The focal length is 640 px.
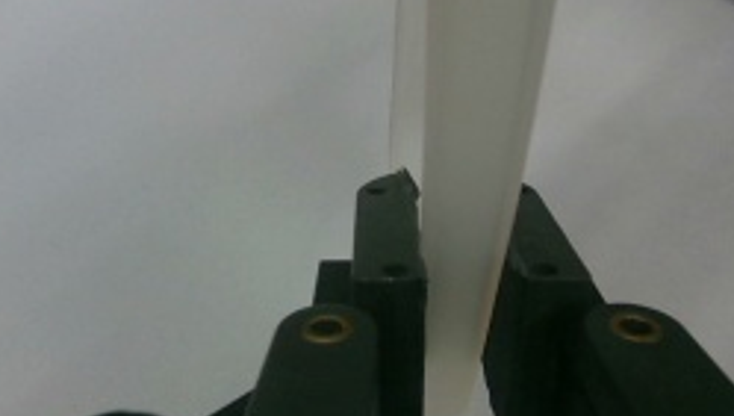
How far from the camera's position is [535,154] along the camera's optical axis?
213 mm

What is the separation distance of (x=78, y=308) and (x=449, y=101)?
14.6 centimetres

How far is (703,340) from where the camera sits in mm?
181

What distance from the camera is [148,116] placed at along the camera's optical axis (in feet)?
0.692

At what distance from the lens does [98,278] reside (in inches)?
7.09

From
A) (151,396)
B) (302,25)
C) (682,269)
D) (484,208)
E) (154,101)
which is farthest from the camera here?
(302,25)

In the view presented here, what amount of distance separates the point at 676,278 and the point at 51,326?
179mm

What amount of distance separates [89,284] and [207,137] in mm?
58

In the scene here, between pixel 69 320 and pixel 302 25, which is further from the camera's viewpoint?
pixel 302 25

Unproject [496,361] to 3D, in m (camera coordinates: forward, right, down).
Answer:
(0.086, 0.017, 0.020)

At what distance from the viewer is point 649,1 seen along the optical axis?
0.844ft

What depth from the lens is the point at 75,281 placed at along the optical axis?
0.589ft

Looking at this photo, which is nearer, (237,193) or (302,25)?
(237,193)

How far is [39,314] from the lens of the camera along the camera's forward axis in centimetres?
17.4

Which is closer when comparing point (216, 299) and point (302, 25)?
point (216, 299)

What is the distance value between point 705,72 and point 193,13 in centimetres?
19.6

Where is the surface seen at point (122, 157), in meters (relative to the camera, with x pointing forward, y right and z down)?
(0.202, -0.077, -0.016)

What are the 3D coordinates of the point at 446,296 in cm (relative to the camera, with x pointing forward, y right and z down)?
(8.4, 1.1, 1.2)

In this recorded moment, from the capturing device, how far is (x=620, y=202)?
8.07 inches

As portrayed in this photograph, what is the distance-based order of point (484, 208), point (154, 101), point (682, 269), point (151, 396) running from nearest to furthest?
point (484, 208) → point (151, 396) → point (682, 269) → point (154, 101)

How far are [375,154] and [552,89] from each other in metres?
0.072

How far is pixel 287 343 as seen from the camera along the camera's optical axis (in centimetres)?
7.1
